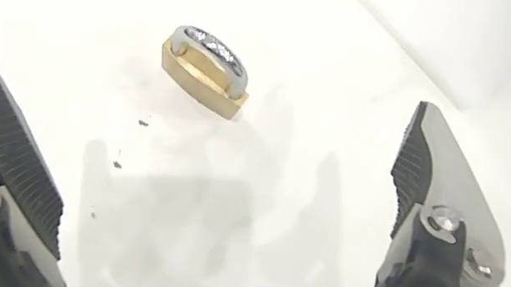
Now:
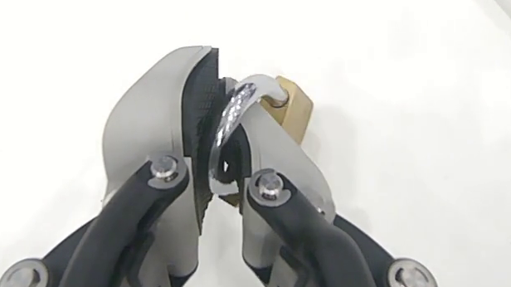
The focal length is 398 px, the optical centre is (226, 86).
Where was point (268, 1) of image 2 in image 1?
out of view
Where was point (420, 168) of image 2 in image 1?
[320, 119]
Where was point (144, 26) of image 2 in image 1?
[107, 15]
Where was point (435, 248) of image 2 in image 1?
[335, 178]
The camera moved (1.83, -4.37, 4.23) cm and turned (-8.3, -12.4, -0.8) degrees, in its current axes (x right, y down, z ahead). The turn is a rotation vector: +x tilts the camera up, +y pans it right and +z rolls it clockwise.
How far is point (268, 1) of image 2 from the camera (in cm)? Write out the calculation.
In image 1: out of view, so can't triangulate
Estimated depth ≈ 16.7 cm
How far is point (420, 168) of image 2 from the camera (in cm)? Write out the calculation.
In image 1: (320, 119)
Lens distortion: small
Without the rotation = (320, 119) rotated by (8.3, 12.4, 0.8) degrees = (417, 63)
Disparity in y = 63 - 168 = -105 px
Pixels from centre = 63 - 86 = -23 px
Depth = (focal length * move down - pixels from centre * move ahead) / disparity = (398 * (-4.37) - (-23) * 4.23) / (-105) = (-1739.26 - (-97.29)) / (-105) = -1641.97 / (-105) = 15.6 cm
